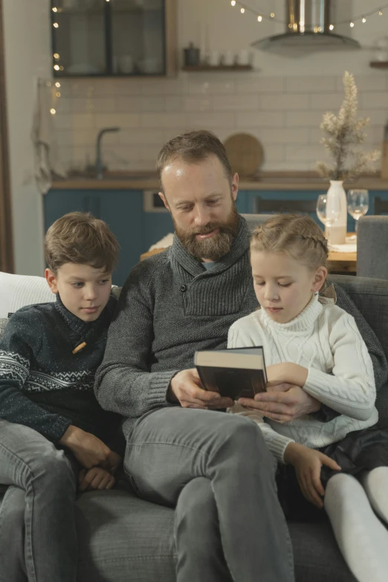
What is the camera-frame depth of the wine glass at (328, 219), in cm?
315.0
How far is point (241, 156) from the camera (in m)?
5.410
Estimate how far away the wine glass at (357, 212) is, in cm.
320.9
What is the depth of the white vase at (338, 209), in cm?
316.6
